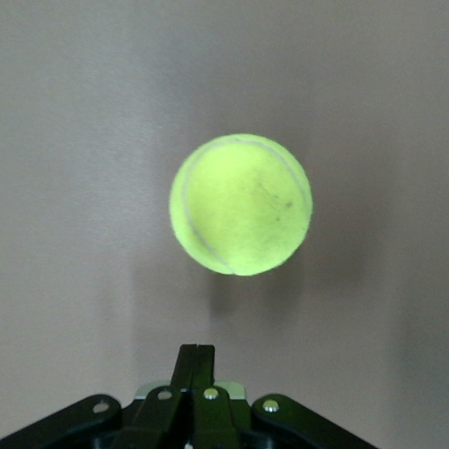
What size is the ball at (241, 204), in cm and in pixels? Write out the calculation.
True size ≈ 6.5 cm
Edge pixels: (169, 204), (311, 204)
Apparent size = 311 - 169 = 142 px
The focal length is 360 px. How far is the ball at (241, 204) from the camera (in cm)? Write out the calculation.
Depth = focal length * true size / apparent size = 360 * 6.5 / 142 = 16.5 cm
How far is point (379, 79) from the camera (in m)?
0.197
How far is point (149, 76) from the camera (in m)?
0.193
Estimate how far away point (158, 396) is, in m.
0.117
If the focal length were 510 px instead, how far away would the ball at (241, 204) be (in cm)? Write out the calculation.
Depth = focal length * true size / apparent size = 510 * 6.5 / 142 = 23.3 cm
